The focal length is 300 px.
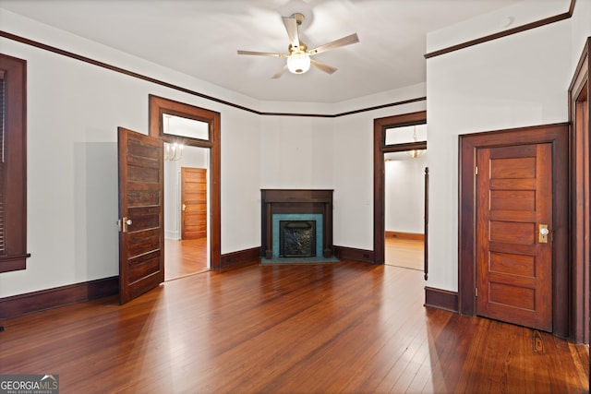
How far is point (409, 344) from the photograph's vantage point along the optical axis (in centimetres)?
260

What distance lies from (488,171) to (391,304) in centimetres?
181

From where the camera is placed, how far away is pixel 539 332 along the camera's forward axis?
2820 millimetres

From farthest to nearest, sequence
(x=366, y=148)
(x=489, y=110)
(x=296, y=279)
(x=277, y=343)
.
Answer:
1. (x=366, y=148)
2. (x=296, y=279)
3. (x=489, y=110)
4. (x=277, y=343)

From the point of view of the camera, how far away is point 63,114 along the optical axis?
347 centimetres

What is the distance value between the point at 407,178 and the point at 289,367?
7.65 meters

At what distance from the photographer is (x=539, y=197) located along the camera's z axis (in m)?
2.85

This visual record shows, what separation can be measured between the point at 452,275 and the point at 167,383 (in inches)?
115

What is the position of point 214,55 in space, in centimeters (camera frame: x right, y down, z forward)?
(-109, -190, 409)

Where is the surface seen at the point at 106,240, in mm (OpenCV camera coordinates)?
(-2410, 554, 3877)

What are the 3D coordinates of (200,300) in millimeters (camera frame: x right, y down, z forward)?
(-1151, 1257, 3693)

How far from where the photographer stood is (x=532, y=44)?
114 inches

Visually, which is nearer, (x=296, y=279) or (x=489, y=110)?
(x=489, y=110)

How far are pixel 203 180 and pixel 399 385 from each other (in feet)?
26.6

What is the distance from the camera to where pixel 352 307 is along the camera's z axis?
3451mm

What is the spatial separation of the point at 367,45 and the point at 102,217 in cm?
398

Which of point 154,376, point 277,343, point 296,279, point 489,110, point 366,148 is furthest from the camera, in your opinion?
point 366,148

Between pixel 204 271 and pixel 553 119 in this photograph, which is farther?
pixel 204 271

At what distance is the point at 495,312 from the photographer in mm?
3088

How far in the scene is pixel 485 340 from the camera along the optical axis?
269 cm

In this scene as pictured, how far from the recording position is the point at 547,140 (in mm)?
2811

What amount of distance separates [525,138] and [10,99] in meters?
5.13

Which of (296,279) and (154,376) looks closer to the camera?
(154,376)
